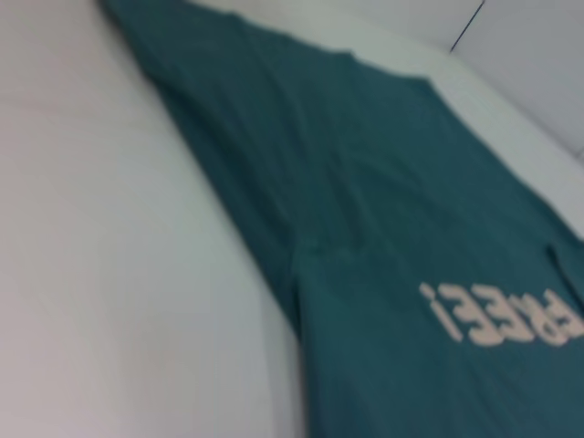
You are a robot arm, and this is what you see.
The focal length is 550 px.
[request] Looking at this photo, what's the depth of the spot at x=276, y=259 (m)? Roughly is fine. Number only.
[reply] 0.35
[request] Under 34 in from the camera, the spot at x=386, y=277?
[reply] Yes
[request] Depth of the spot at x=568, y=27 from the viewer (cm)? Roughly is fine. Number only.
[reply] 103
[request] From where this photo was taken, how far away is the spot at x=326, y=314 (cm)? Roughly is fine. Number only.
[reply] 33
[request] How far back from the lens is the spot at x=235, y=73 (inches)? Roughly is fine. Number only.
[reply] 22
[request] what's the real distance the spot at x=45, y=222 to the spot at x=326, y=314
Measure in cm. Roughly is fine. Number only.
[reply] 16
